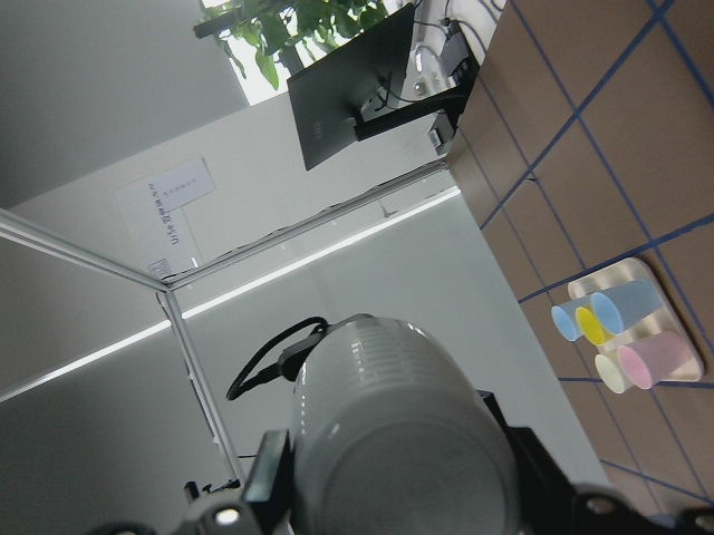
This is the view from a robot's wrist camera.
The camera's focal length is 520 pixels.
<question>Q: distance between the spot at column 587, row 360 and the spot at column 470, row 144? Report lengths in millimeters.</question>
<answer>592</answer>
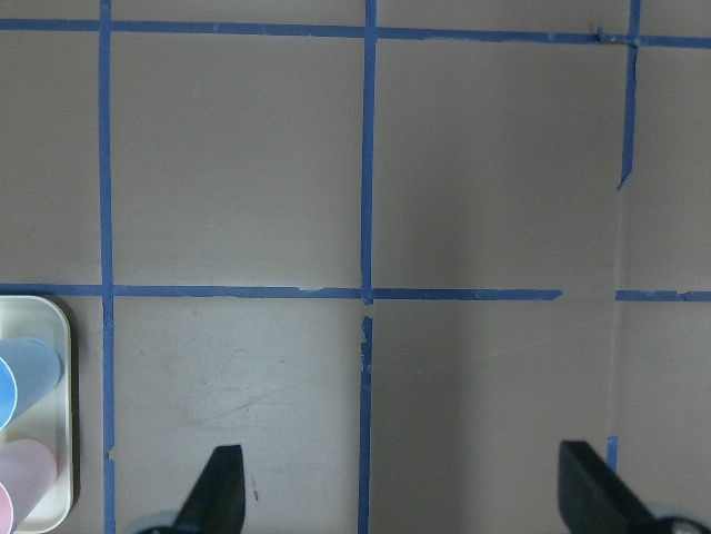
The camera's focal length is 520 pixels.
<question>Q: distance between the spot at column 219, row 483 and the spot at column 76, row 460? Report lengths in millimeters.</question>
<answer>440</answer>
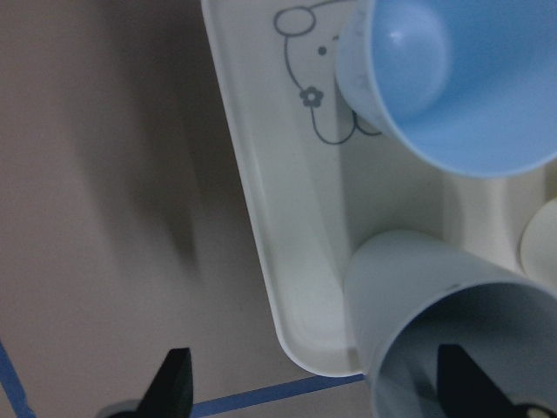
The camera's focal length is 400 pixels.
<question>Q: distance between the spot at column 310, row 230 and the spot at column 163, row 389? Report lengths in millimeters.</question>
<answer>98</answer>
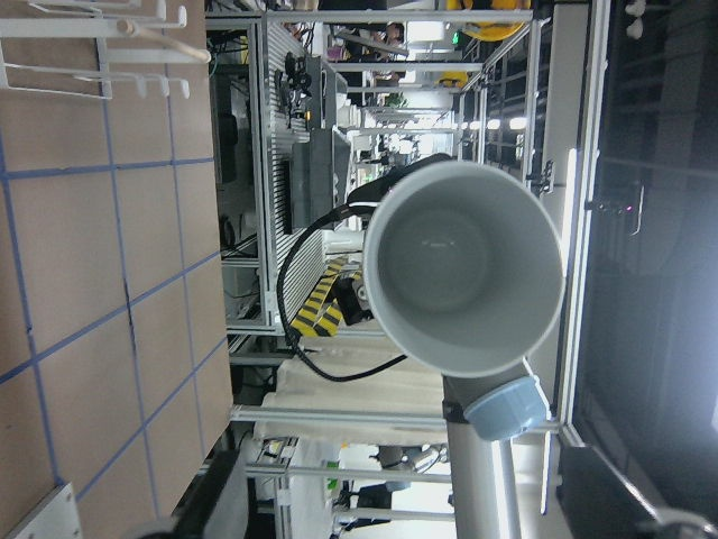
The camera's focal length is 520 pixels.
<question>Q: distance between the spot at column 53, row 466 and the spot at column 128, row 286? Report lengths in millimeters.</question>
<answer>311</answer>
